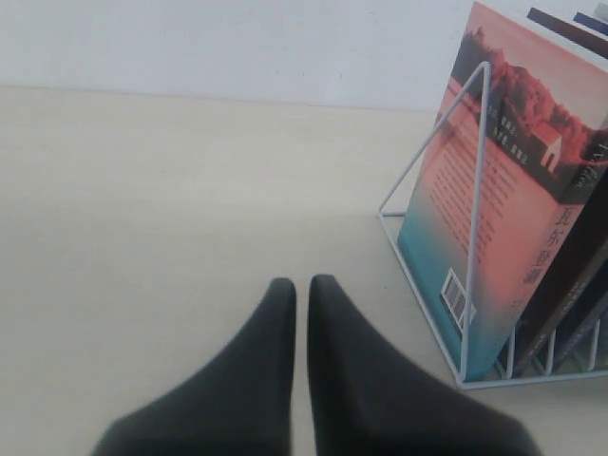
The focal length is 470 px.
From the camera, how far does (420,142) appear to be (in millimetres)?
627

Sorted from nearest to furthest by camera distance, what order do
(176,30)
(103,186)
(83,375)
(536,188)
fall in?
1. (536,188)
2. (83,375)
3. (103,186)
4. (176,30)

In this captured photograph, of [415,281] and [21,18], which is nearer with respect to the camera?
[415,281]

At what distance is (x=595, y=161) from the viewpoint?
235 millimetres

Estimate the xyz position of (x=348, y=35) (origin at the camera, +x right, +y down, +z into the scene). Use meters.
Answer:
(0.062, -0.232, 0.636)

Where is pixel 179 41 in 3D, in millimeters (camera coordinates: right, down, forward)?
(-163, -219, 621)

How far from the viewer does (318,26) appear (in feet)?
2.054

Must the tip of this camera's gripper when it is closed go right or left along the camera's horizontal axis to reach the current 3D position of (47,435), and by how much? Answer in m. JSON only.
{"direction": "left", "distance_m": 0.146}

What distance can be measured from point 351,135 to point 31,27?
431 mm

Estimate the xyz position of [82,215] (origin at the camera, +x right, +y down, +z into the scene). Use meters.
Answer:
(-0.202, 0.008, 0.432)

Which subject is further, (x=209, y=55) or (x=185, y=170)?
(x=209, y=55)

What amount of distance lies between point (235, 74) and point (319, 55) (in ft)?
0.393

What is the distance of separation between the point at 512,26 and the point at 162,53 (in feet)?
1.553

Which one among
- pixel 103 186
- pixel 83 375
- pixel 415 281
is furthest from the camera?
pixel 103 186

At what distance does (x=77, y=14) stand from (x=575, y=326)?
0.633 metres

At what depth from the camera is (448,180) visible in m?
0.354

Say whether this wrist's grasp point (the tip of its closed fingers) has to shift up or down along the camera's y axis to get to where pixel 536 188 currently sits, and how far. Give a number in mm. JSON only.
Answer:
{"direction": "up", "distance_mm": 42}

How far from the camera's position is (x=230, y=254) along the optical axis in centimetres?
40.8

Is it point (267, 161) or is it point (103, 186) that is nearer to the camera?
point (103, 186)

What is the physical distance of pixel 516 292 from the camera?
0.931 ft

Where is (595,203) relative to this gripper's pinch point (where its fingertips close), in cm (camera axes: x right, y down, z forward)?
(15.9, -3.4, 14.0)

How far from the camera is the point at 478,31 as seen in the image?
12.56 inches

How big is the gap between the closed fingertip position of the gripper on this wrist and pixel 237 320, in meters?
0.239

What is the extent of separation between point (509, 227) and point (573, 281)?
0.048 meters

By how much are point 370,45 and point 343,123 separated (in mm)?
112

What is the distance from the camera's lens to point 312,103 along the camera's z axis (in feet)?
2.235

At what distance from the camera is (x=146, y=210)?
1.465 ft
